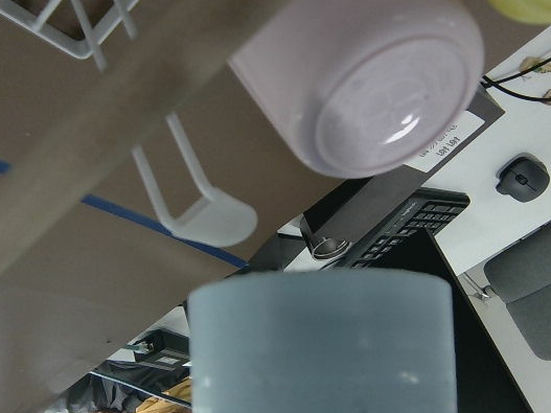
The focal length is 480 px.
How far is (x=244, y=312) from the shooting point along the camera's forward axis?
0.106 m

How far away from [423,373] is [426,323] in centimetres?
1.1

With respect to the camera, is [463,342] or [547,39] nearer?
[463,342]

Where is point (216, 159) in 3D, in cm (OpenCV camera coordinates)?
(-4.3, -3.5, 35.7)

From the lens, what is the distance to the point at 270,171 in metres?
0.389

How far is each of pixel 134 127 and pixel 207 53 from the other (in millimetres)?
19

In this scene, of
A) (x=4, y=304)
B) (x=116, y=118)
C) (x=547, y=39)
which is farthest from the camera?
(x=547, y=39)

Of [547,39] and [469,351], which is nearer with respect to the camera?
[469,351]

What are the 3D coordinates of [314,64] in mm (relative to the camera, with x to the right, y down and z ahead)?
(9, -34, 117)

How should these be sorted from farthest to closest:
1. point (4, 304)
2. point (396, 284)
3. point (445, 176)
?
point (445, 176), point (4, 304), point (396, 284)

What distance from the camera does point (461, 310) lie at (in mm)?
436

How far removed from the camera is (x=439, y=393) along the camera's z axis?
0.361ft

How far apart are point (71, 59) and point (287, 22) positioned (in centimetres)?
17.9

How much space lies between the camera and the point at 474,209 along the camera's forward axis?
0.806m

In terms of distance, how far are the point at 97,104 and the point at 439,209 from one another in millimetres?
699

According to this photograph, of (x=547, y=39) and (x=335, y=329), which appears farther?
(x=547, y=39)

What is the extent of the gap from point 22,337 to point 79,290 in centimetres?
8.8

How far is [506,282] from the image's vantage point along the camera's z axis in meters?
1.822

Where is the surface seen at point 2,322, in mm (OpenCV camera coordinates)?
(-243, 103, 428)

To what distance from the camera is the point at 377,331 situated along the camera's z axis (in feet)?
0.335

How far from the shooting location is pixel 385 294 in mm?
105

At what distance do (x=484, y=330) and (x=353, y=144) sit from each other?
0.346m

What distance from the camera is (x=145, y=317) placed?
50.5 cm
